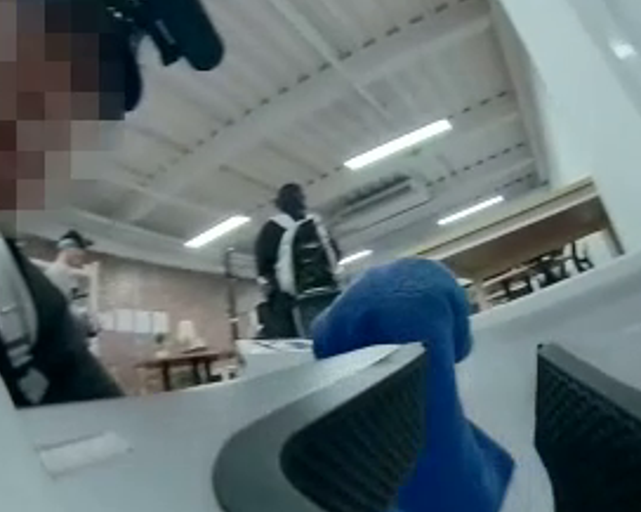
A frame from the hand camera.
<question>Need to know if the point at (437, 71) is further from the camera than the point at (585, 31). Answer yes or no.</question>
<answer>Yes.</answer>
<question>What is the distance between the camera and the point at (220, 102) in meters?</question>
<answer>Approximately 3.45 meters.</answer>
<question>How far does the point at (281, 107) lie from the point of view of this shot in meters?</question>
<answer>Approximately 3.38 meters.</answer>
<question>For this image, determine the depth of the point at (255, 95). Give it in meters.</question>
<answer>Approximately 3.39 meters.</answer>
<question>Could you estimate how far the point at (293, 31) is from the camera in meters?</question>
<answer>Approximately 2.71 meters.</answer>
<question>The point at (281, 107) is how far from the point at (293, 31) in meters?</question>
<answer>Approximately 0.79 meters.</answer>
